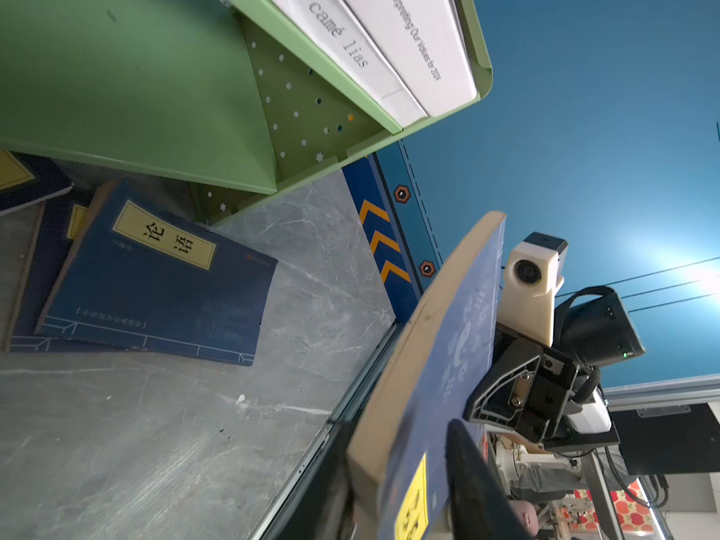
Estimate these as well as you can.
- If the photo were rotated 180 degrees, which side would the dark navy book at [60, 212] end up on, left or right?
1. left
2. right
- 2
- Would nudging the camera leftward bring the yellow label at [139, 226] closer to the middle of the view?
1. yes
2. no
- 1
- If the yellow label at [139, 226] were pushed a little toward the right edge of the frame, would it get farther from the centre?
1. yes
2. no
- 2
